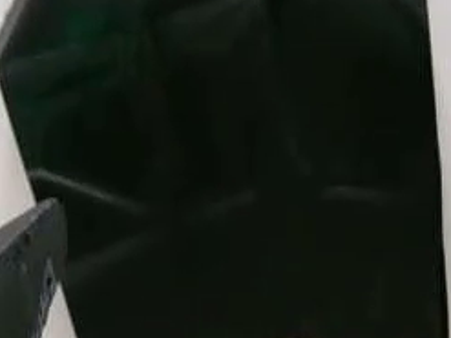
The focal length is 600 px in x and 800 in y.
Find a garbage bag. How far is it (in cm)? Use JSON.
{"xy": [214, 53], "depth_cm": 42.6}
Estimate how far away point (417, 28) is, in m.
0.384
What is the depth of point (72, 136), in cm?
43.6
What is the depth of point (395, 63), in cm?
39.6
